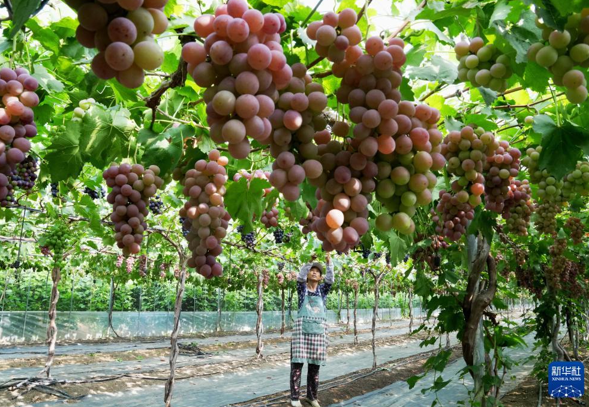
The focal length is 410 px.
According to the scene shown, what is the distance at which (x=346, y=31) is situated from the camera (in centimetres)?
101

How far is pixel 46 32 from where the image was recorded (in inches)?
91.1

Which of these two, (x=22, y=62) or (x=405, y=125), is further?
(x=22, y=62)

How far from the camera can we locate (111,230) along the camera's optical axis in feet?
26.6

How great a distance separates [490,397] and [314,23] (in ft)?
10.6

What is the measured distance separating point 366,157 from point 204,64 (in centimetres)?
44

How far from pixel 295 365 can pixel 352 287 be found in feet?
55.7

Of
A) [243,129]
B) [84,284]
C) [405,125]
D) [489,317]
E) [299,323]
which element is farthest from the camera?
[84,284]

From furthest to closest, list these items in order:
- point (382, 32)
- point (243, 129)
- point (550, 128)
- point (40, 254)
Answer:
point (40, 254) → point (550, 128) → point (382, 32) → point (243, 129)

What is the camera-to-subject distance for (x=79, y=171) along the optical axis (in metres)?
2.24

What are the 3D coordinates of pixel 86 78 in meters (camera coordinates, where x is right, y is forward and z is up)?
(-1.07, 2.10, 0.64)

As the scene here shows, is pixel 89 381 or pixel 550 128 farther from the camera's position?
pixel 89 381

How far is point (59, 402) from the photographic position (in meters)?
7.89

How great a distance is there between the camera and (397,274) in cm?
2028

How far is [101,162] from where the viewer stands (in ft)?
7.73

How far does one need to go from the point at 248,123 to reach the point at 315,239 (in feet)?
28.4

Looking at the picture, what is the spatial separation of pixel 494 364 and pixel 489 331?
0.31m

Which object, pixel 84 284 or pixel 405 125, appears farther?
pixel 84 284

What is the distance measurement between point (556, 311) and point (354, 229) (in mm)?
9820

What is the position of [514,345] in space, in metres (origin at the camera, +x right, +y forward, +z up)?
(1.99, 3.66, -1.28)

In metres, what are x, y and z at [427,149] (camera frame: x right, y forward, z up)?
(0.35, 1.06, 0.14)

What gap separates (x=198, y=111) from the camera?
2512 mm

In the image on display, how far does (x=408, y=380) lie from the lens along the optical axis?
376 cm
